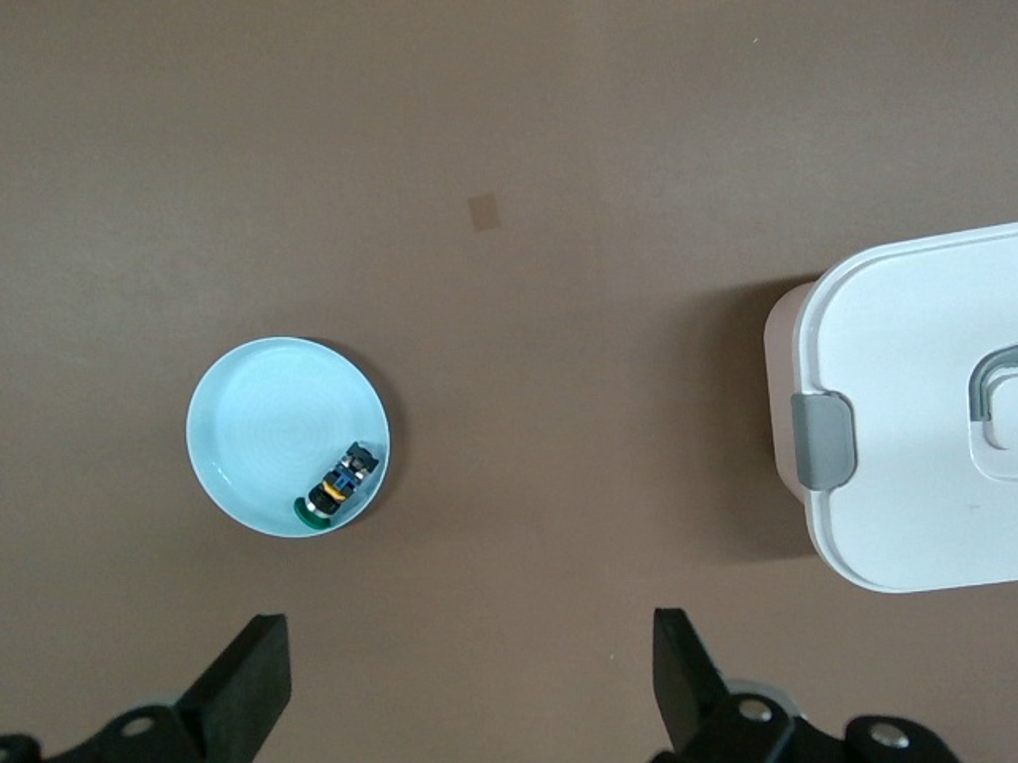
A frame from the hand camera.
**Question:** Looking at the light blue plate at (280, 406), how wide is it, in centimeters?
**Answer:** 18.6

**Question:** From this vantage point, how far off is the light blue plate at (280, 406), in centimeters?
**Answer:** 56.5

